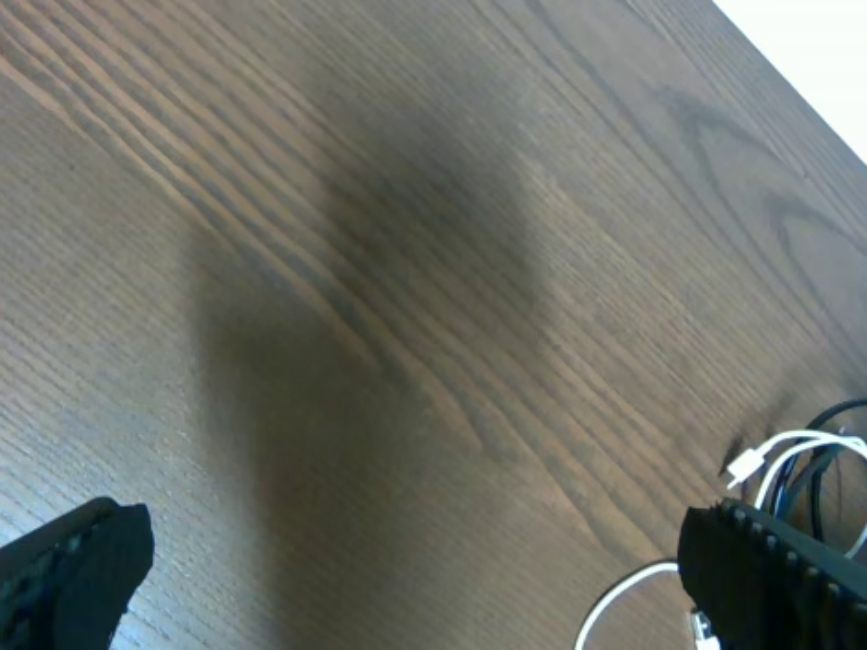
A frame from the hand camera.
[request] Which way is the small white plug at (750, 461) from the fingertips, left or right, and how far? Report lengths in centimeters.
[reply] Roughly 18.5 cm to the right.
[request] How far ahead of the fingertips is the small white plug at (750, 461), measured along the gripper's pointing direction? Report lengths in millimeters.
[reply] About 194 mm, forward only.
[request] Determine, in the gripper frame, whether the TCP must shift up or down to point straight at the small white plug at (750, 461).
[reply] Go down.
